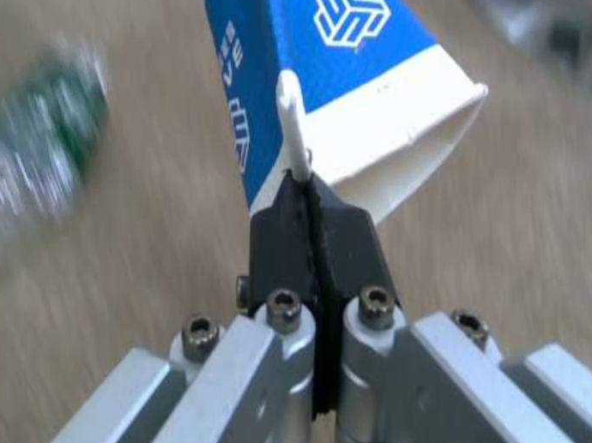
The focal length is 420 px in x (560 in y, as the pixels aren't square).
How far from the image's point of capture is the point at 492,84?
0.56m

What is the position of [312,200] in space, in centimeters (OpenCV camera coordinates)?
(0.5, -0.5, 13.2)

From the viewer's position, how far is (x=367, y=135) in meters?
0.15

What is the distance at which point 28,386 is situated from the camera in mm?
244

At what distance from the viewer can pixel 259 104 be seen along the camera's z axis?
0.530 ft

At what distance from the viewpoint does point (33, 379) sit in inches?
9.73

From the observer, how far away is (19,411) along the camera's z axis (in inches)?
9.27

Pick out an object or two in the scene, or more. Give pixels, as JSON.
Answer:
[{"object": "cup", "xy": [321, 56]}]

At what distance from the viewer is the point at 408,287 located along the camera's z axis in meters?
0.34

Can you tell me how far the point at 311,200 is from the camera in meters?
0.13
